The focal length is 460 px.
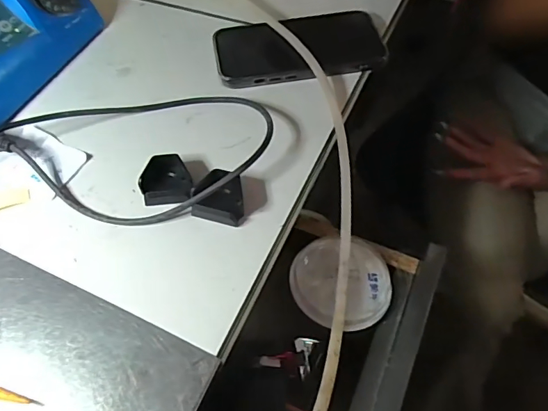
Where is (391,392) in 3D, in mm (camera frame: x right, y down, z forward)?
(85, 141, 370)

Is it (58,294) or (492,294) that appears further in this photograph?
(492,294)

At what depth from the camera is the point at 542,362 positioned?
112.4cm

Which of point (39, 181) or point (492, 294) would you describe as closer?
point (39, 181)

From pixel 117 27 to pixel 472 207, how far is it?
46.4 centimetres

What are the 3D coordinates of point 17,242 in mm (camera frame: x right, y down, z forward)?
(-189, 27, 319)

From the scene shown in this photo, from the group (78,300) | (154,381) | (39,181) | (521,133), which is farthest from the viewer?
(521,133)

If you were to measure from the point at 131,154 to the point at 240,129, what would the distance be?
0.305ft

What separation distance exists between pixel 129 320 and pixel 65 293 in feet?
0.167

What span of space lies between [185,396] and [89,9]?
380mm

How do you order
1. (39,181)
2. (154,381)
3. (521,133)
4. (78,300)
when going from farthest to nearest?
1. (521,133)
2. (39,181)
3. (78,300)
4. (154,381)

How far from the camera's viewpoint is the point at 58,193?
1.115ft

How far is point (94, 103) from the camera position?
0.390 metres

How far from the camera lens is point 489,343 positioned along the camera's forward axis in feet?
2.055

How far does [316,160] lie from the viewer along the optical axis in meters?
0.372

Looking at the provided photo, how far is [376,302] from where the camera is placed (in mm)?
416

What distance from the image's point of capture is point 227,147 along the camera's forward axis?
373mm

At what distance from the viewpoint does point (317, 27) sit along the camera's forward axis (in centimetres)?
43.7

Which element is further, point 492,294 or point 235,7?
point 492,294

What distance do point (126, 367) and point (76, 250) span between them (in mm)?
97

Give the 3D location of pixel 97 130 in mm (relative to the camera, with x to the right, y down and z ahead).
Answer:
(-153, -65, 382)

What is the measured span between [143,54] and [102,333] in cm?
28.4

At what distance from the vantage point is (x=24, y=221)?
0.330 meters
